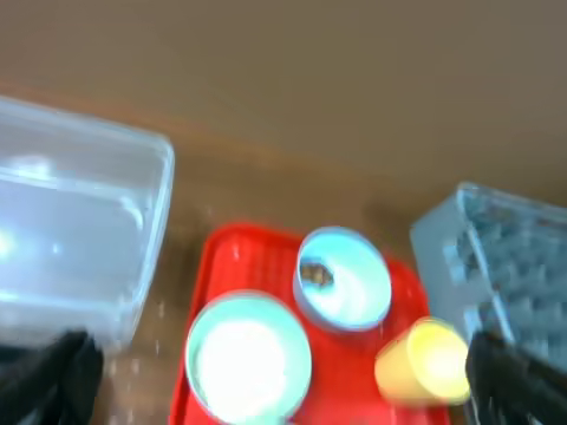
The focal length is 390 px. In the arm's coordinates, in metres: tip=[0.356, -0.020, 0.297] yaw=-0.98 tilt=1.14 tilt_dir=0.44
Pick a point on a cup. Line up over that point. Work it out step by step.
Cup: at (425, 359)
Where the gripper would land: below the picture
Error right in the picture ≈ 0.229 m
Error up in the picture ≈ 0.087 m
Picture right, in the arm's axes = (cos(yaw), sin(yaw)) = (cos(-0.98), sin(-0.98)) = (0.557, -0.830)
Picture up, in the arm's axes = (-sin(yaw), cos(yaw)) = (0.830, 0.557)
Move = error right * picture right + error up * picture up = 0.229 * (0.557, -0.830) + 0.087 * (0.830, 0.557) = (0.200, -0.142) m
New position = tip + move = (0.356, -0.020) + (0.200, -0.142) = (0.556, -0.162) m
Length of the move = sqrt(0.200^2 + (-0.142)^2) = 0.245 m
Lined up to begin with (within 0.02 m)? 0.245 >= 0.02, so no
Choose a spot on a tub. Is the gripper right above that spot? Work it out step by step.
Tub: at (24, 260)
Where the gripper would land: below the picture
Error right in the picture ≈ -0.165 m
Error up in the picture ≈ 0.159 m
Picture right, in the arm's axes = (cos(yaw), sin(yaw)) = (cos(-0.98), sin(-0.98)) = (0.557, -0.830)
Picture up, in the arm's axes = (-sin(yaw), cos(yaw)) = (0.830, 0.557)
Move = error right * picture right + error up * picture up = -0.165 * (0.557, -0.830) + 0.159 * (0.830, 0.557) = (0.040, 0.226) m
New position = tip + move = (0.356, -0.020) + (0.040, 0.226) = (0.396, 0.206) m
Length of the move = sqrt(0.040^2 + 0.226^2) = 0.230 m
Lined up (within 0.02 m)? 0.230 >= 0.02, so no
